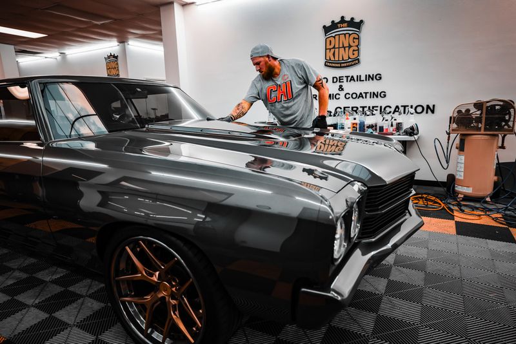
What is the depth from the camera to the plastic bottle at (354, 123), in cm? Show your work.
Edges: (354, 116), (354, 131)
Physical size across the view ≈ 21.7 cm
Size in the image = 131 - 116 = 15 px
Focal length ≈ 320 px
Distance from the camera = focal length × physical size / size in the image = 320 × 21.7 / 15 = 462.9 cm
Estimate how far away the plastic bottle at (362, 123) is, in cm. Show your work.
Edges: (362, 112), (361, 132)
Physical size across the view ≈ 29.6 cm
Size in the image = √((362 - 361)² + (132 - 112)²) = 20 px
Distance from the camera = focal length × physical size / size in the image = 320 × 29.6 / 20 = 473.6 cm
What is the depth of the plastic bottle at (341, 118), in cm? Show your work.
Edges: (341, 110), (340, 129)
Physical size across the view ≈ 28.5 cm
Size in the image = √((341 - 340)² + (129 - 110)²) = 19 px
Distance from the camera = focal length × physical size / size in the image = 320 × 28.5 / 19 = 480.0 cm
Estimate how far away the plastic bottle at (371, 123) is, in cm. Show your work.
Edges: (371, 115), (371, 133)
Physical size across the view ≈ 26.4 cm
Size in the image = 133 - 115 = 18 px
Distance from the camera = focal length × physical size / size in the image = 320 × 26.4 / 18 = 469.3 cm
